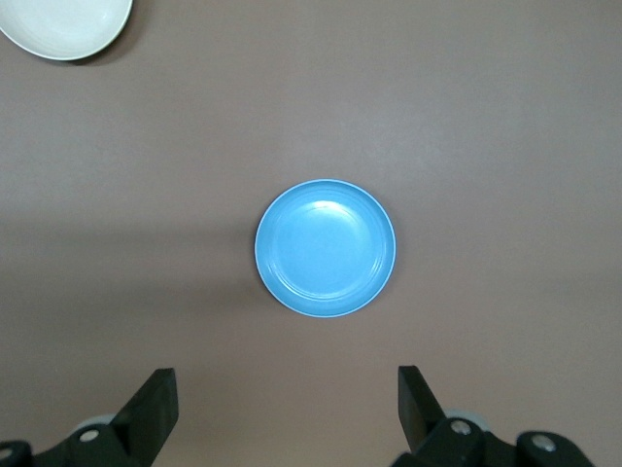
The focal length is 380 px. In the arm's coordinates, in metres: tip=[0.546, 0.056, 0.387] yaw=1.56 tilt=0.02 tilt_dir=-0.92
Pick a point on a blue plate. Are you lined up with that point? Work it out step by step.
Blue plate: at (325, 242)
Spot straight below the gripper: (308, 242)
Offset right in the picture ~ 0.025 m
Offset up in the picture ~ -0.001 m
Picture right, in the arm's axes = (cos(yaw), sin(yaw)) = (cos(1.56), sin(1.56)) = (0.011, 1.000)
Picture up, in the arm's axes = (-sin(yaw), cos(yaw)) = (-1.000, 0.011)
Move = offset right * picture right + offset up * picture up = 0.025 * (0.011, 1.000) + (-0.001) * (-1.000, 0.011) = (0.001, 0.025) m
Goal = tip + move = (0.546, 0.056) + (0.001, 0.025) = (0.547, 0.081) m
Length of the move = sqrt(0.001**2 + 0.025**2) = 0.025 m
Lined up (within 0.02 m)? 0.025 >= 0.02, so no
